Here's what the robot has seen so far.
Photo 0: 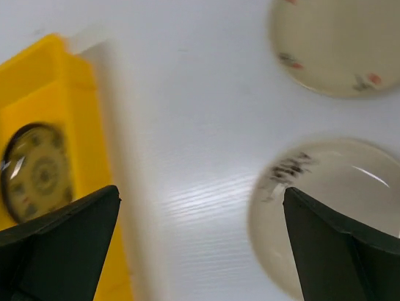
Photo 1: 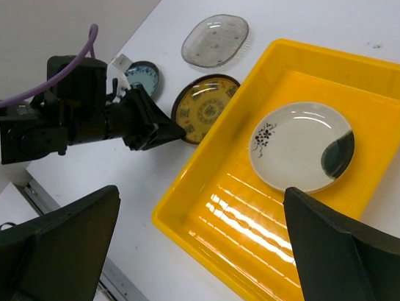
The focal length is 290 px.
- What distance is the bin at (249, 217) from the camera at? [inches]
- 17.0 inches
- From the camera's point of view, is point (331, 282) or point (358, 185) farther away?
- point (358, 185)
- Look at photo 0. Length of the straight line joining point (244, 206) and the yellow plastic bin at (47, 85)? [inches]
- 13.6 inches
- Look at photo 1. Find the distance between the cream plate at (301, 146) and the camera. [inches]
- 17.4 inches
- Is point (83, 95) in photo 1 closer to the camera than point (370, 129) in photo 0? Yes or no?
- no
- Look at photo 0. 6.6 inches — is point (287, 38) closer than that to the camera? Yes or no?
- no
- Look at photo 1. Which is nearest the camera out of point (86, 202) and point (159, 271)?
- point (86, 202)
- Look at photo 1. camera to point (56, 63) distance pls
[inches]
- 14.1 inches
